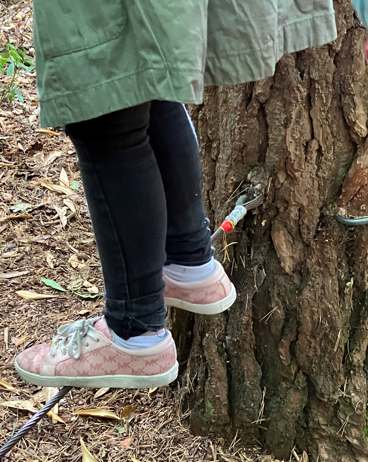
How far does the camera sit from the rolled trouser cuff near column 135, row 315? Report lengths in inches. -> It's roughly 41.6 inches from the lens.
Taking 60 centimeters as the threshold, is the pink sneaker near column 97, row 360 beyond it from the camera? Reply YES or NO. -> YES
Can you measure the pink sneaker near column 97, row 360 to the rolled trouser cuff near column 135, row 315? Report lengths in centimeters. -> That's roughly 12.1 centimeters.
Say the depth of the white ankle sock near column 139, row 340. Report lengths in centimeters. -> I'd estimate 109.2 centimeters.
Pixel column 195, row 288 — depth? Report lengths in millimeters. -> The depth is 1182 millimeters.
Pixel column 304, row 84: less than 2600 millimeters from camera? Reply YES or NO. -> YES
